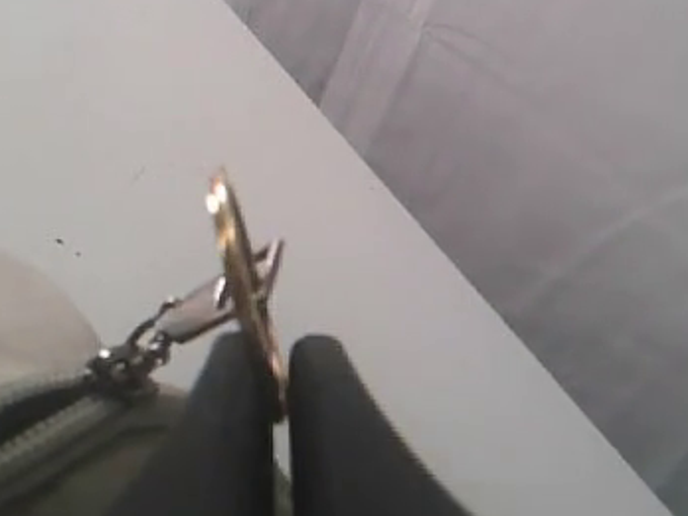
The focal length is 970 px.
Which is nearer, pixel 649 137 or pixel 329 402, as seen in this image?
pixel 329 402

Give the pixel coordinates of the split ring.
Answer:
[246, 263]

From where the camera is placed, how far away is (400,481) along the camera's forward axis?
0.09m

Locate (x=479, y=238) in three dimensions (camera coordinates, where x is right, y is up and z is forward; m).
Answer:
(0.090, 0.014, 0.663)

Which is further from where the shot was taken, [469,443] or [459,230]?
[459,230]

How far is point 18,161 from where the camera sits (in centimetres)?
49.2

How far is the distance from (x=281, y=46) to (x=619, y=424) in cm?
38.1

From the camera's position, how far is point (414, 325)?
52.5cm

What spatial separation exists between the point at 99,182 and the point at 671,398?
13.45 inches

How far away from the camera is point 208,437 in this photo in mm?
93

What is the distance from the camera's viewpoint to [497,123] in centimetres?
63.4

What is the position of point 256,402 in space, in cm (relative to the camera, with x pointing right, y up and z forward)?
(-0.9, -1.5, 10.0)

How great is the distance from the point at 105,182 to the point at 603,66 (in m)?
0.29

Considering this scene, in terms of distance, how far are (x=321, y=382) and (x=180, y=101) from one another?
0.50m

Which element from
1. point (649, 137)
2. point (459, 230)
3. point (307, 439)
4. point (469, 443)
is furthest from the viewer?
point (459, 230)

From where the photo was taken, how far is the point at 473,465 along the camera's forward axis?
18.59 inches

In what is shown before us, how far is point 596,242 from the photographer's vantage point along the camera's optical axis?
0.60 m

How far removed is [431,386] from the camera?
49.8 cm
